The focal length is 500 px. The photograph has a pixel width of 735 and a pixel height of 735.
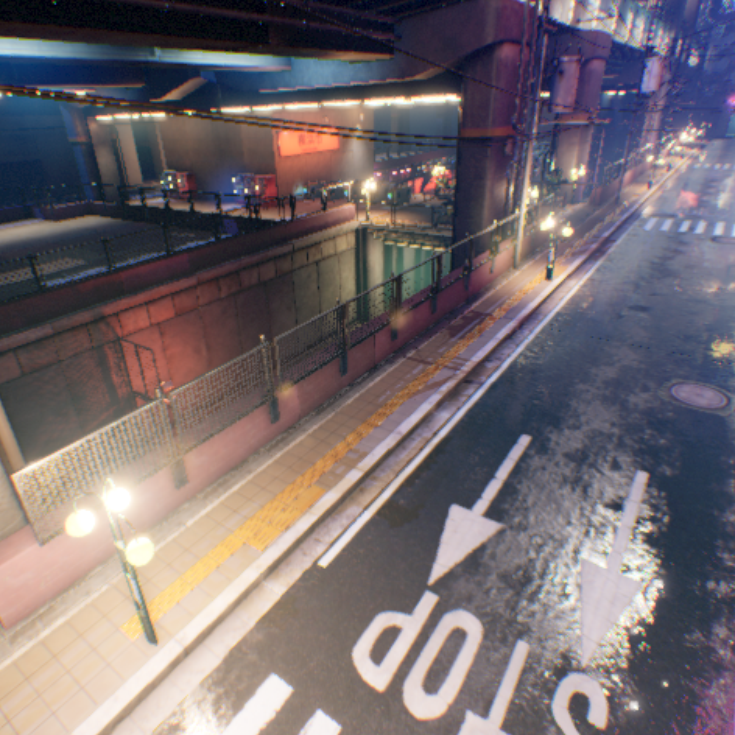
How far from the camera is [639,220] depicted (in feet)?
94.4

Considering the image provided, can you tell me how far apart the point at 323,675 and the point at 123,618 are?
9.18 feet

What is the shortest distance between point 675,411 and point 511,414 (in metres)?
3.52

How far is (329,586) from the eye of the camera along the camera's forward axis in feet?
24.0

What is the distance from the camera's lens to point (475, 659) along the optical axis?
6.40 metres

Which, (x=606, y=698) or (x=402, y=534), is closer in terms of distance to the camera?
(x=606, y=698)

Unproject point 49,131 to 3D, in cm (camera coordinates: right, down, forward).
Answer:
(-2842, -2101, 4224)

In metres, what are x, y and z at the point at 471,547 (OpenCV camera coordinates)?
(1.60, 2.82, 7.99)

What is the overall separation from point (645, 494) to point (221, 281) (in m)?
17.7

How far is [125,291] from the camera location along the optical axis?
17899mm

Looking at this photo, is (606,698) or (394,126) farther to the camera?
(394,126)

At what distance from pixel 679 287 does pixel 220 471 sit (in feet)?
57.5

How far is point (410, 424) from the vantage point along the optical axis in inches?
420

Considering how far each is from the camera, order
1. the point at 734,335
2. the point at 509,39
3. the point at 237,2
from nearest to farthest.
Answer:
the point at 237,2
the point at 734,335
the point at 509,39

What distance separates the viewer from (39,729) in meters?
5.37

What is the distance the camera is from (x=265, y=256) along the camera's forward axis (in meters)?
23.1

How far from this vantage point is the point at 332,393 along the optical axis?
11613 millimetres

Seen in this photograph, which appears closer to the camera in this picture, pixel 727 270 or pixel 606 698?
pixel 606 698

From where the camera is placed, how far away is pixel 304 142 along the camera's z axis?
1372 inches

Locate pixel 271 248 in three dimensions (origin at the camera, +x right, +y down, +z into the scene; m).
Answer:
(-4.67, -5.74, 23.66)

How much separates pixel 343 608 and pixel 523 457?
479 cm

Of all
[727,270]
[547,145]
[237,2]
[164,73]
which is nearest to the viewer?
[237,2]

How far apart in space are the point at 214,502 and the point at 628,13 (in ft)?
143
